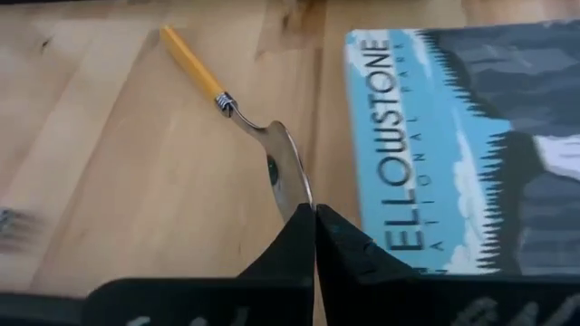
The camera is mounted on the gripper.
**Question:** does the camera sit more than 90 millimetres from the surface at column 318, row 166
**Answer:** yes

**Question:** Which object lies further away from the lens, the spoon located at column 282, row 167 or the orange handle located at column 193, row 62?
**Answer:** That would be the orange handle.

**Question:** Camera-wise, the surface at column 71, row 19 or the surface at column 153, row 234, which is closer?
**Answer:** The surface at column 153, row 234 is closest.

**Question:** The surface at column 171, row 74 vs the surface at column 76, row 210: is the first one nearer the camera?
**Answer:** no

